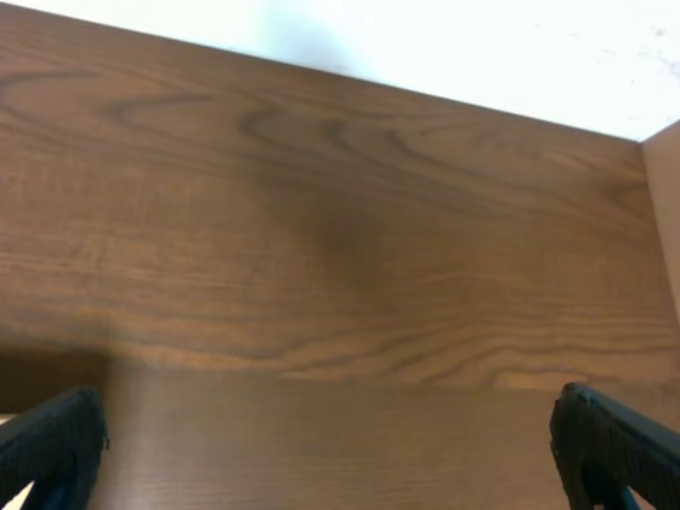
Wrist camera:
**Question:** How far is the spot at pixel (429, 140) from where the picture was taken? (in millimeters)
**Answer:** Roughly 556 millimeters.

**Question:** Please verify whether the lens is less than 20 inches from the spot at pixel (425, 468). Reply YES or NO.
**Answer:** YES

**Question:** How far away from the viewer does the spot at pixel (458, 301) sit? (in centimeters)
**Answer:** Estimated at 49.9 centimeters.

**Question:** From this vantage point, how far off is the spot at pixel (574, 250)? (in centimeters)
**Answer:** About 56.9 centimeters.

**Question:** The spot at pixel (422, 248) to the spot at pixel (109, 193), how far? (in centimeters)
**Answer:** Around 32.2 centimeters, point to point.

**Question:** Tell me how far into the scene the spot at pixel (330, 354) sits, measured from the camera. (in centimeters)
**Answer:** 43.9 centimeters, roughly.

